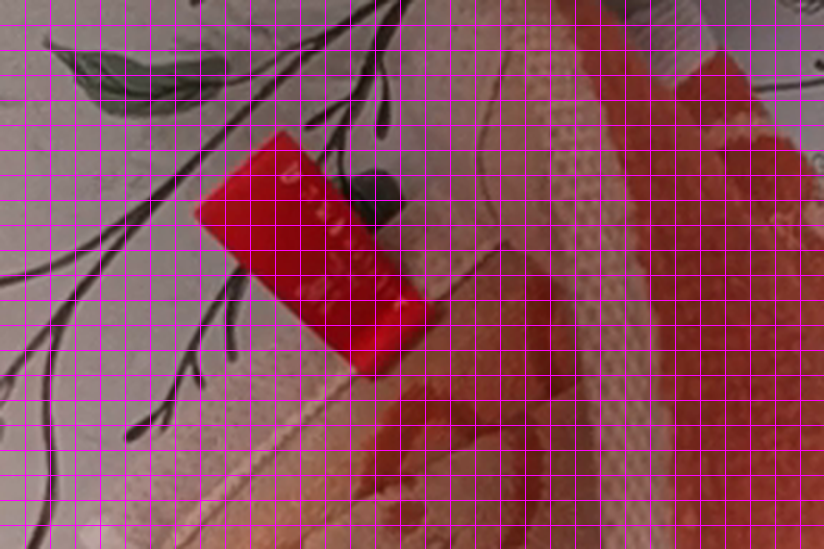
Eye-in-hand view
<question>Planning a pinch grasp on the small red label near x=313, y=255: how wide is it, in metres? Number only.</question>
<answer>0.016</answer>
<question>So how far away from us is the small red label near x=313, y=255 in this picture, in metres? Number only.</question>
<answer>0.124</answer>
